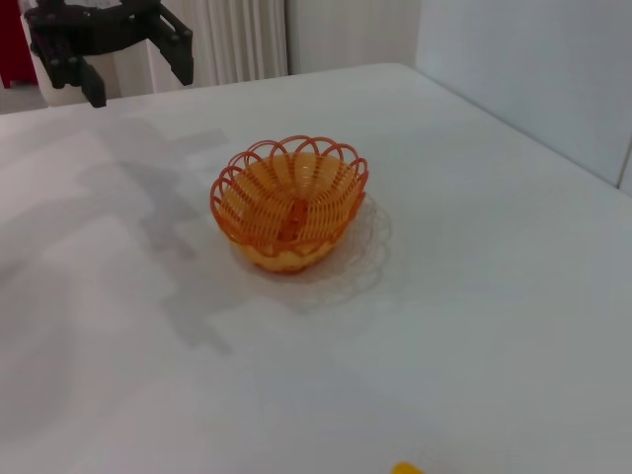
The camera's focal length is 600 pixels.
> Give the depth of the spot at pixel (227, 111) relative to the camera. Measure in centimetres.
74.1 centimetres
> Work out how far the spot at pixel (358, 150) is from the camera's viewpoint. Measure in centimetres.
64.1 centimetres
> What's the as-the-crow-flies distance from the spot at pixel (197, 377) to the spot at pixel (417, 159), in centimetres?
34.9 centimetres
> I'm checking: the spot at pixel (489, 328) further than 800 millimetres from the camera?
No
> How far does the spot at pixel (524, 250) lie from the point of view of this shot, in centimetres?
48.1 centimetres
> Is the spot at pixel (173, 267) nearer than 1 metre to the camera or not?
Yes
